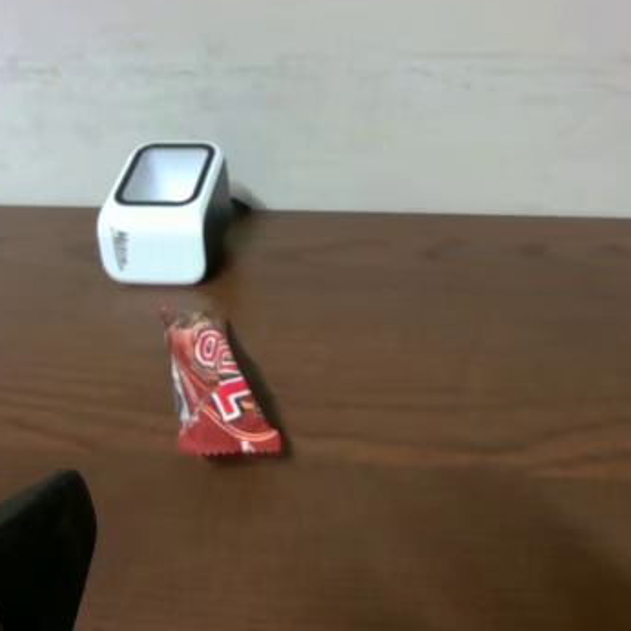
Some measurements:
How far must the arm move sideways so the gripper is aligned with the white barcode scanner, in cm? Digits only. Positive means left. +16.6
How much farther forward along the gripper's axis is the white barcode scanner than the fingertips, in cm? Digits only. 37.3
